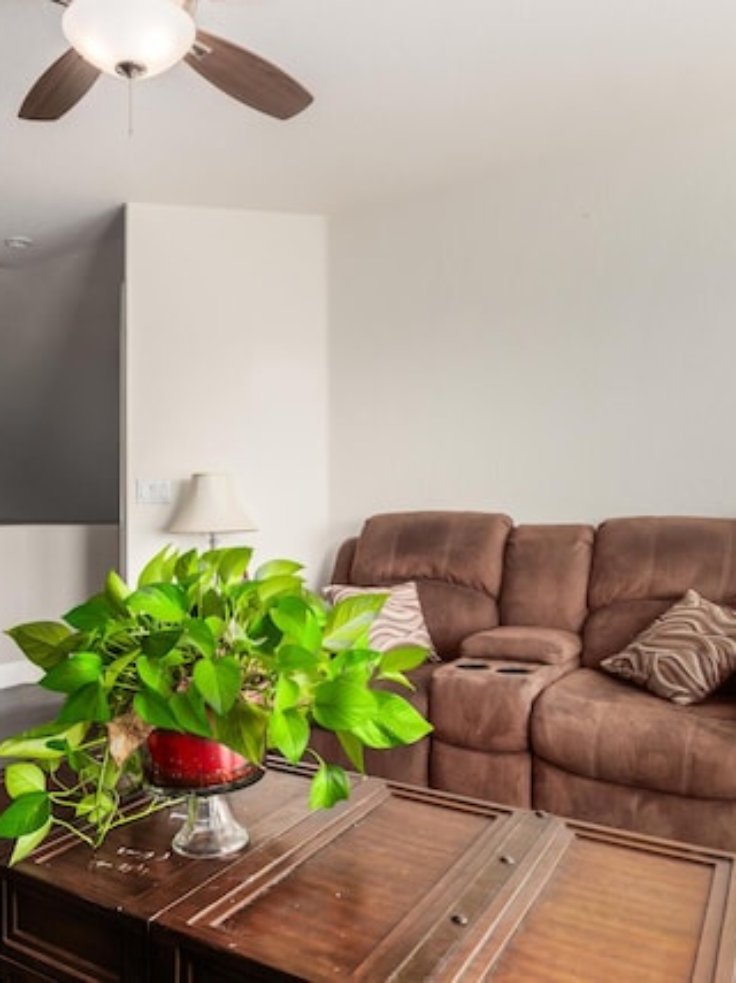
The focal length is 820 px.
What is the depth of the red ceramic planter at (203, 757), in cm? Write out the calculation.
Edge pixels: (143, 754), (261, 777)
Real size: about 18.5 cm
Size in the image = sqrt((261 - 143)^2 + (777 - 754)^2) = 120 px
Distance from the camera = focal length * real size / size in the image = 820 * 18.5 / 120 = 126.4 cm
